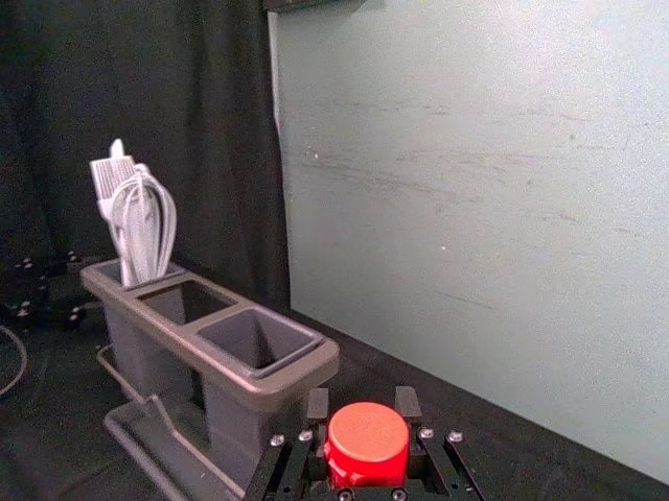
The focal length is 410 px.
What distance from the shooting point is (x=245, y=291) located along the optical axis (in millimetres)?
689

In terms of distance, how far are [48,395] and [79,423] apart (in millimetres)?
67

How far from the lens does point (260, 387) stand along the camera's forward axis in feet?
0.649

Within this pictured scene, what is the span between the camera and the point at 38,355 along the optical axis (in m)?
0.487

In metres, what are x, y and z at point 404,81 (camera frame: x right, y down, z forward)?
(0.120, -0.292, 0.704)

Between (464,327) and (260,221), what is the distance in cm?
51.3

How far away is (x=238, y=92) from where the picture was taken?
88.3 centimetres

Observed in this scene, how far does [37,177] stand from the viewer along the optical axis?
74.7 centimetres

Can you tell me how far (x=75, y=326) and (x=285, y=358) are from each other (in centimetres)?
29.5

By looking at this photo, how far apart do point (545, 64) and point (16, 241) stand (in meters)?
0.919

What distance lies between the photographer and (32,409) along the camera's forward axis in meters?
0.406

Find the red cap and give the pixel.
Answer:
[368,443]

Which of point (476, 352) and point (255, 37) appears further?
point (255, 37)

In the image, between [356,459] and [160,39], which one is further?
[160,39]

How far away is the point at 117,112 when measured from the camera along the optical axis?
79.5 cm

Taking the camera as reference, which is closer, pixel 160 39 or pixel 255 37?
pixel 160 39

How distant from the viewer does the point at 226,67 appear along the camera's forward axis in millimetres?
861

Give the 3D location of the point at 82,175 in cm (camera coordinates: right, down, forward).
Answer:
(-49.2, -14.8, 79.7)
